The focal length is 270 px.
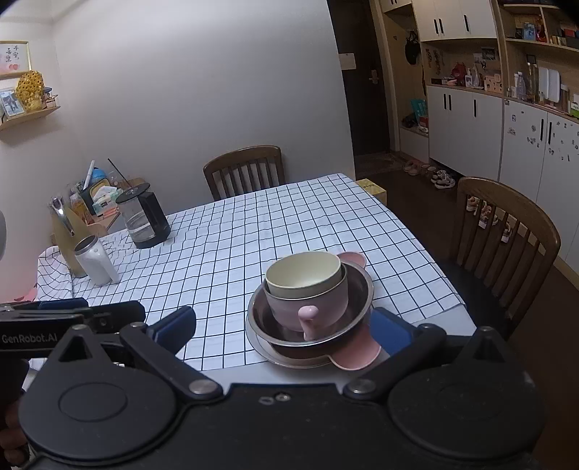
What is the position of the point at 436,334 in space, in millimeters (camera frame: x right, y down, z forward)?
(53, 30, 79)

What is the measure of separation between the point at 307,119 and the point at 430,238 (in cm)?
116.4

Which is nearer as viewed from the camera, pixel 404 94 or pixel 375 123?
pixel 404 94

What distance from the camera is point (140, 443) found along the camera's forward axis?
34 millimetres

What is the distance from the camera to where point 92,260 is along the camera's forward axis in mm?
611

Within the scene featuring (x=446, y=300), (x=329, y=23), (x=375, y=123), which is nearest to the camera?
(x=446, y=300)

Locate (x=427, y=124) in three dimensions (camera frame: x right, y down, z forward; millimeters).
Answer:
(1539, -1318, 2392)

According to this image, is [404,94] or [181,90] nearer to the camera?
[181,90]

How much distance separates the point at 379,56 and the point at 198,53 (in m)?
2.50

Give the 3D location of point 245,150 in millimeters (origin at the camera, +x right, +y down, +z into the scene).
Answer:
(-220, -552, 1460)

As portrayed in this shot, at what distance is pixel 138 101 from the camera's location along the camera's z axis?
121.6cm

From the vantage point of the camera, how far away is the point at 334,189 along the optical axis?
0.87 meters

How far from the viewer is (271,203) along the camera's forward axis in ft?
2.85

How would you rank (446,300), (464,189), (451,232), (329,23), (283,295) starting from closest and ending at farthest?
1. (283,295)
2. (446,300)
3. (464,189)
4. (329,23)
5. (451,232)

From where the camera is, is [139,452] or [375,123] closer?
[139,452]

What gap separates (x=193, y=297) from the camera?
22.32 inches

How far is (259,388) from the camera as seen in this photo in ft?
0.19

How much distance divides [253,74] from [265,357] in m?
1.43

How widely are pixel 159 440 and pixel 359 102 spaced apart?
11.392 ft

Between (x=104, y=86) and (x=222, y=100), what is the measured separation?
756 millimetres

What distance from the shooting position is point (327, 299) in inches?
13.51

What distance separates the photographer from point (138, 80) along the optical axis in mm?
1148

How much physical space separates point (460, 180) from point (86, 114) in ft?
6.41
